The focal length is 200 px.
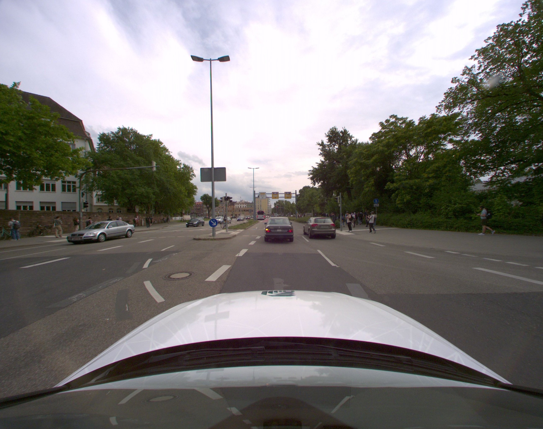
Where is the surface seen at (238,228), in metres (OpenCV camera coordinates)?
(-3.78, 1.59, 21.11)

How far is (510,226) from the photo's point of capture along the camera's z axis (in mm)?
12555

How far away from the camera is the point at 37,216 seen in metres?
17.9

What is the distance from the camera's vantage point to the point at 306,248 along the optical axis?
915 cm

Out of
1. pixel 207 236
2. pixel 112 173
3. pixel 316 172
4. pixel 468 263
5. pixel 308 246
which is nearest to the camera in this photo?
pixel 468 263

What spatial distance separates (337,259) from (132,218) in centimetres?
3487

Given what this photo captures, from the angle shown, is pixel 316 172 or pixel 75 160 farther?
pixel 316 172

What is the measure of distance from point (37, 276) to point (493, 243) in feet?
57.6

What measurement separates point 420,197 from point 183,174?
43.5 m

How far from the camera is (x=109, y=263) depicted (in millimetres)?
6616

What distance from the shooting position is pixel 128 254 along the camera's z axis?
26.4 feet

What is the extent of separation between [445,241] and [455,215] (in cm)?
700

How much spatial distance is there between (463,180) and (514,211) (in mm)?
6914

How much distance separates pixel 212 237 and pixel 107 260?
6.30 metres

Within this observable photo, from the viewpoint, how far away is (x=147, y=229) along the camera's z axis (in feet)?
85.8

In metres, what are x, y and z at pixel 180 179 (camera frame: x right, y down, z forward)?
(-21.38, -7.53, 45.74)

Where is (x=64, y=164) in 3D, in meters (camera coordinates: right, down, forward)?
(-14.83, -3.40, 14.32)

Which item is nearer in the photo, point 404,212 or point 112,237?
point 112,237

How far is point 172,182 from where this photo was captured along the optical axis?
4013cm

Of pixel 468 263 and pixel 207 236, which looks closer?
pixel 468 263

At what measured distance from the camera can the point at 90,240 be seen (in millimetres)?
14430

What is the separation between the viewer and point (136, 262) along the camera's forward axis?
21.3ft

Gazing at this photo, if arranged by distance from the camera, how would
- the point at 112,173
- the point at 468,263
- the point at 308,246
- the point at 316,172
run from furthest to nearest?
the point at 316,172 > the point at 112,173 > the point at 308,246 > the point at 468,263
